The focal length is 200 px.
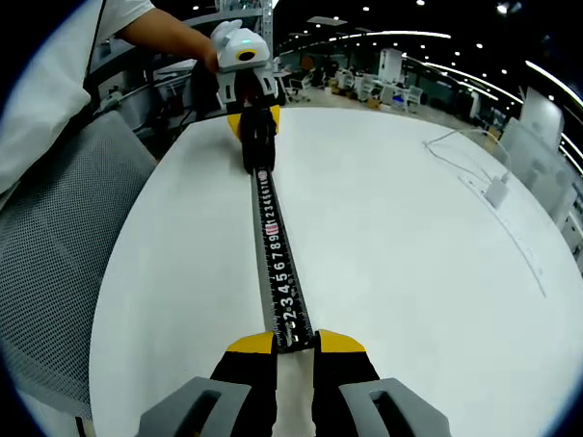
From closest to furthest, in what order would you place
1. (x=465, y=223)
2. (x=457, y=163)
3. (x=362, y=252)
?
1. (x=362, y=252)
2. (x=465, y=223)
3. (x=457, y=163)

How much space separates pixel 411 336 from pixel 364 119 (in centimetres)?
54.2

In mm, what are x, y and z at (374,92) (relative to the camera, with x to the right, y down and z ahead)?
(1516, -2374, 3063)

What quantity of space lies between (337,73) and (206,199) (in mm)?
4643

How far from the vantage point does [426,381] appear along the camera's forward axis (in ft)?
0.293

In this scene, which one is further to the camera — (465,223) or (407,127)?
(407,127)

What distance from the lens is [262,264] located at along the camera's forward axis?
168 millimetres

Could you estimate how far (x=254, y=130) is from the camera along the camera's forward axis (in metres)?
0.247

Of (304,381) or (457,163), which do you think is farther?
(457,163)

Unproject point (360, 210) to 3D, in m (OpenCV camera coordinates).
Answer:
(0.078, -0.010, 0.221)

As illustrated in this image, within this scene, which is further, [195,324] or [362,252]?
[362,252]

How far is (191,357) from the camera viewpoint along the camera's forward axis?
107 mm

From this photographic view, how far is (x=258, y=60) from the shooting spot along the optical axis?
0.796ft

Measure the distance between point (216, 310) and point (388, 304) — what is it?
136 millimetres

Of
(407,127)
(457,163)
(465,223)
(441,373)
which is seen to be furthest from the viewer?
(407,127)

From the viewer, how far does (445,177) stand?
30.2cm

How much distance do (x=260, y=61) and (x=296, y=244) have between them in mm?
281

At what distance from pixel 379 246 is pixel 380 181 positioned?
4.82 inches

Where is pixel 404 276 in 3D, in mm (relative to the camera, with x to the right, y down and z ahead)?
(102, 52, 159)

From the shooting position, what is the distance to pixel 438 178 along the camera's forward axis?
0.296 meters

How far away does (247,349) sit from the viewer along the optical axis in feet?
0.252

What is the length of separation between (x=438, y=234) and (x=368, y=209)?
0.311 ft

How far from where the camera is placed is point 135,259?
163mm
